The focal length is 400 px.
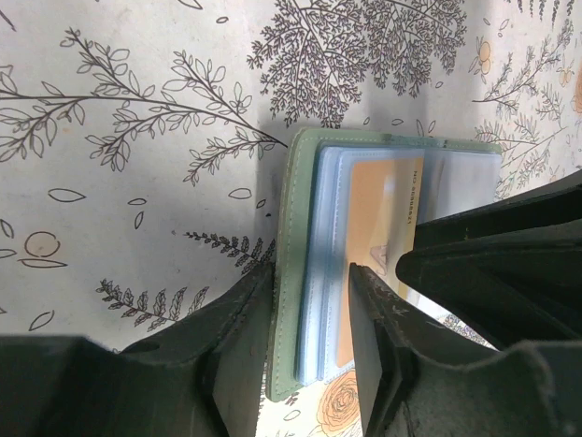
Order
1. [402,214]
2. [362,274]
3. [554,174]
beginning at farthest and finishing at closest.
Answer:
[554,174] → [402,214] → [362,274]

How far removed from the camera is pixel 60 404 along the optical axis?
3.2 centimetres

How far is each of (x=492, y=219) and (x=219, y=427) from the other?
0.147m

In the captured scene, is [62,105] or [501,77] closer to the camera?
[62,105]

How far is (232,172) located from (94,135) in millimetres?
42

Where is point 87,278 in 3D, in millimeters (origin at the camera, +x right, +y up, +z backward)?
(-57, -17, -116)

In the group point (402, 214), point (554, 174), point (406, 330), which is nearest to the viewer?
point (406, 330)

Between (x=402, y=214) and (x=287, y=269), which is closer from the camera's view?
(x=287, y=269)

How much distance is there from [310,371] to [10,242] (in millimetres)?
115

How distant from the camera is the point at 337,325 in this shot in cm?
16.7

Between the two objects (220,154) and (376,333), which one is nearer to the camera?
(376,333)

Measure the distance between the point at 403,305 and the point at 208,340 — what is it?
0.048 metres

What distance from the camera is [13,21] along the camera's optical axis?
3.71 inches

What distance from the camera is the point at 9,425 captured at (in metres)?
0.030

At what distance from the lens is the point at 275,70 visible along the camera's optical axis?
13.5cm

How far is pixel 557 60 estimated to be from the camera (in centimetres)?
25.1

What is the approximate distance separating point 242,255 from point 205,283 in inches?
0.62

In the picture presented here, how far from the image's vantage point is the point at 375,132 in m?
0.164

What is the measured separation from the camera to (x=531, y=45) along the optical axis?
22.7 cm

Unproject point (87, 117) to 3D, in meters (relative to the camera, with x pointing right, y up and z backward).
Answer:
(-0.052, 0.026, -0.107)

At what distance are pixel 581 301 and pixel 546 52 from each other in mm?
181

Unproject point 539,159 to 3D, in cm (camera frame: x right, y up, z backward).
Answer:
(17.5, 4.2, -27.0)

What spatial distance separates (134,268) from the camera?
12.4 cm
